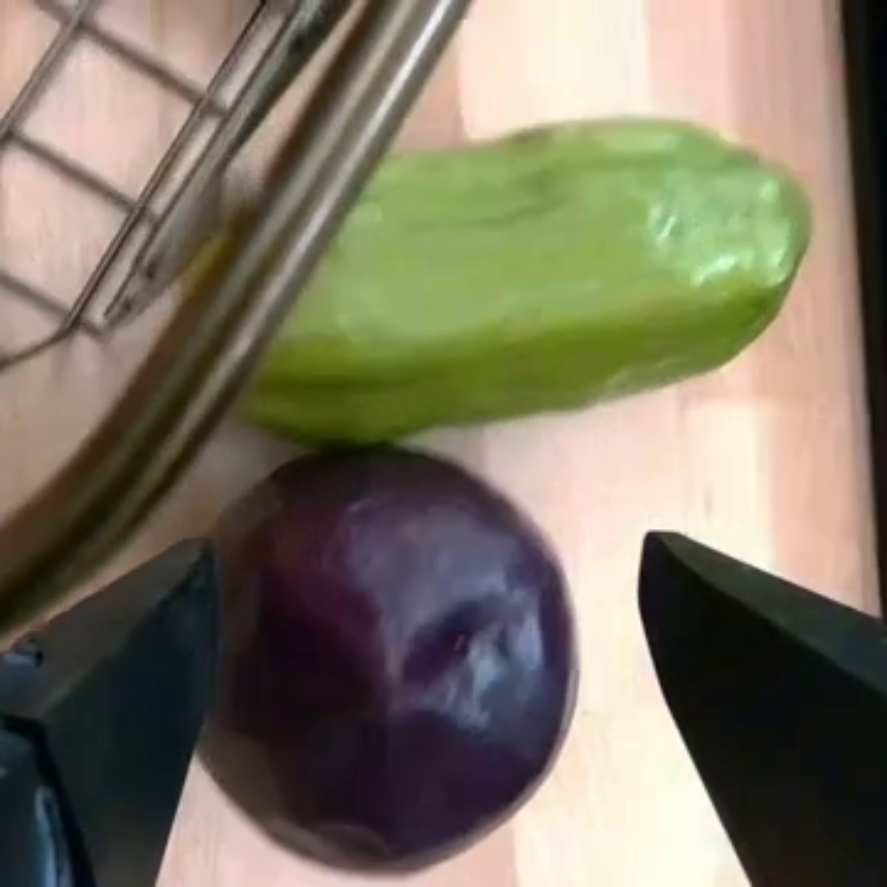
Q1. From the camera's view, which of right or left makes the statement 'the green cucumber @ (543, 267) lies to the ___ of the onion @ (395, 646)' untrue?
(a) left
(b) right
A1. a

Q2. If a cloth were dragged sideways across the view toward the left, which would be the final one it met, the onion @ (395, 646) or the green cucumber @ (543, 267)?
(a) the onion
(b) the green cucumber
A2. a

